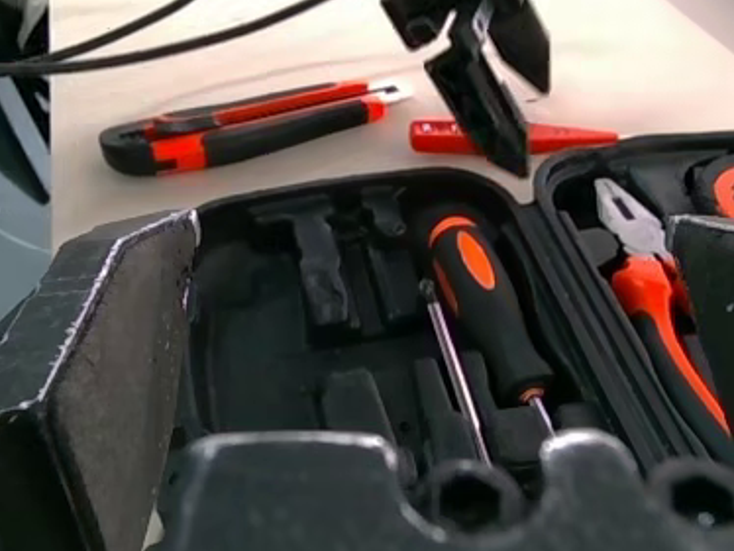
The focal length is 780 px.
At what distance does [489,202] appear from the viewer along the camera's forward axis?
31.4 cm

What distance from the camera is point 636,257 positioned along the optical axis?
28.8 centimetres

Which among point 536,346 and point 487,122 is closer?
point 536,346

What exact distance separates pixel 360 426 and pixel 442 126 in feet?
0.59

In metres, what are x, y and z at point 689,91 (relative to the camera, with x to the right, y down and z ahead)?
(0.176, -0.101, 0.414)

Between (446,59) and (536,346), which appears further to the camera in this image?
(446,59)

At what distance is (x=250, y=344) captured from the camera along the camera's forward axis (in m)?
0.29

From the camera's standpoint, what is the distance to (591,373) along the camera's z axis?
0.826ft

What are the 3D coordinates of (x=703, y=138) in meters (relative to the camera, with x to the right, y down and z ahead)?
(0.148, -0.060, 0.334)

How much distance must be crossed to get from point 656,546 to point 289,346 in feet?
0.80

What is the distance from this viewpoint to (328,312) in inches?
11.05

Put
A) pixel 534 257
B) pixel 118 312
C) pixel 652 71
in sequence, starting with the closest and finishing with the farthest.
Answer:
pixel 118 312, pixel 534 257, pixel 652 71

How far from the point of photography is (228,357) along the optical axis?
28.2 cm

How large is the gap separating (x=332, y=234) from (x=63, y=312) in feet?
0.79

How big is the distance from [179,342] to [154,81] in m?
0.36

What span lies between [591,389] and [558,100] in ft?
0.68

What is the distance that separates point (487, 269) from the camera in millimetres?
283

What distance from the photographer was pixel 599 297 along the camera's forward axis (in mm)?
270

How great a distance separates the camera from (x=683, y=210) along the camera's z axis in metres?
0.31

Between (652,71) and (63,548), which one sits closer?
(63,548)

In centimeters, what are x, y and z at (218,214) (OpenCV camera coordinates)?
(-5.8, -2.4, 30.7)

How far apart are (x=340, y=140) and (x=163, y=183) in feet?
0.29

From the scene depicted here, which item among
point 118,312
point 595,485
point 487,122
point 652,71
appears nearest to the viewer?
point 595,485
